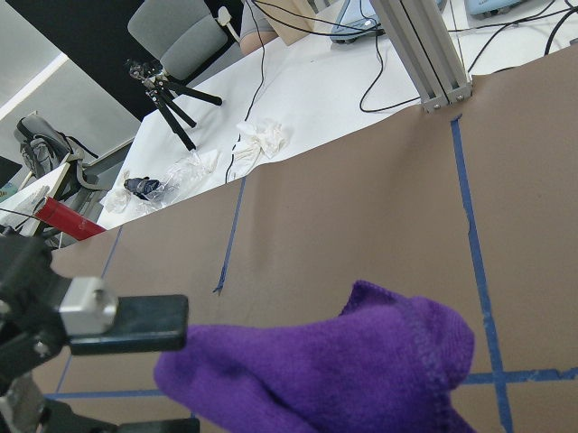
Looking at the point at (293, 34) and the point at (49, 378), what sits nearer the lens is the point at (49, 378).
The point at (153, 228) lies at a distance from the point at (304, 238) of about 44 cm.
The point at (304, 127) and the point at (49, 378) sit about 76 cm from each other.
The estimated distance from the point at (526, 358) to the point at (293, 34) is 106 cm.
The distance between the camera and the point at (304, 238) comes out to 63 cm.
The depth at the point at (304, 127) is 97 cm.
As for the point at (251, 122) and the point at (153, 228), the farther away is the point at (251, 122).
